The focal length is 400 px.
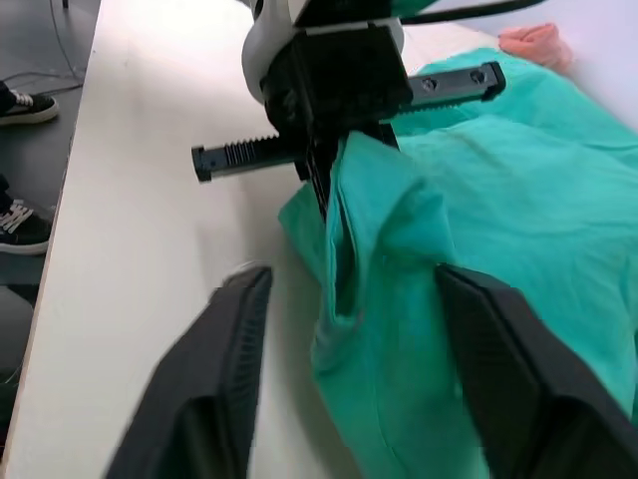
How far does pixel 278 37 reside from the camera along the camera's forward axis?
0.441 ft

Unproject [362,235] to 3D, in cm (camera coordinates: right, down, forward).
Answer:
(1.3, -0.1, 10.3)

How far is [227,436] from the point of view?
0.203 feet

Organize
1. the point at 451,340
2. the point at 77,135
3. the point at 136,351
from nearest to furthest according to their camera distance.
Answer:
the point at 451,340 < the point at 136,351 < the point at 77,135

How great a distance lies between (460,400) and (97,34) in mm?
357

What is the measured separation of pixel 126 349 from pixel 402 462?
0.390ft

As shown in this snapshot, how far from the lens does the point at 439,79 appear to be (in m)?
0.153

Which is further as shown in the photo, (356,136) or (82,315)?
(82,315)

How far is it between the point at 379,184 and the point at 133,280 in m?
0.131

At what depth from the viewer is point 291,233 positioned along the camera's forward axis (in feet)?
0.657

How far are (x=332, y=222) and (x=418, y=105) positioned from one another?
0.071 metres

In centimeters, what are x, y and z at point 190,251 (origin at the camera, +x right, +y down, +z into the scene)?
(-6.3, 0.7, 20.2)

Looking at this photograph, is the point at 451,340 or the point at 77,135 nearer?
the point at 451,340

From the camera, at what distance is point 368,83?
0.442ft

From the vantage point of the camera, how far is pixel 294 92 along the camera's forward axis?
14.3 centimetres

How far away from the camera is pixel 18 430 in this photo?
5.28 inches

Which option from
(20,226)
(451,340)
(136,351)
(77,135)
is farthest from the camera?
(20,226)

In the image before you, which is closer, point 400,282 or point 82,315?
point 400,282

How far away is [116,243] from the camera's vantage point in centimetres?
19.2

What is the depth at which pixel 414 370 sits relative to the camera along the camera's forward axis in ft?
0.338

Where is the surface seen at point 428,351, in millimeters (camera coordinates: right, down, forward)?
(29, 29, 100)

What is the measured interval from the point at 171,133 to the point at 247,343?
220 millimetres

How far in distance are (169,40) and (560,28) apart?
0.735 meters
